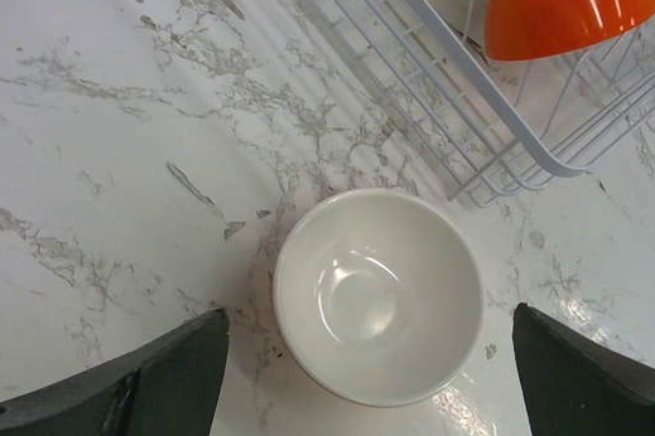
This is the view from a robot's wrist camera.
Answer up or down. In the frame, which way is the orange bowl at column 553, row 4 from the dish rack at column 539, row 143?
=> up
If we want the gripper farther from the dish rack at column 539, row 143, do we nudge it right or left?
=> left
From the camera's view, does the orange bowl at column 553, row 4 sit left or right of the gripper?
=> right
